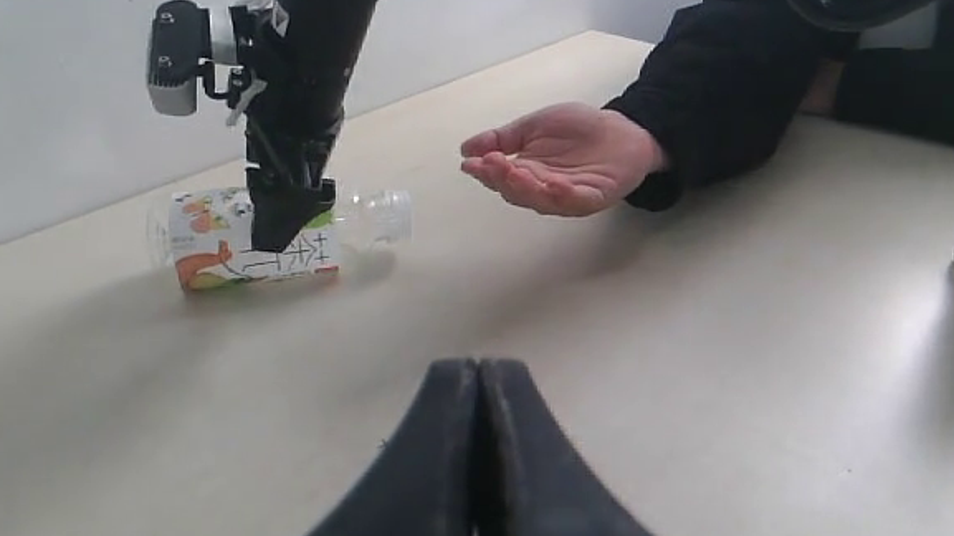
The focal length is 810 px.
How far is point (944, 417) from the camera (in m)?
0.456
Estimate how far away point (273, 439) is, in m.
0.457
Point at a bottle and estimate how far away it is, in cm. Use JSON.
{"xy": [199, 232], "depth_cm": 54.9}
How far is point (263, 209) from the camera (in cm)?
52.4
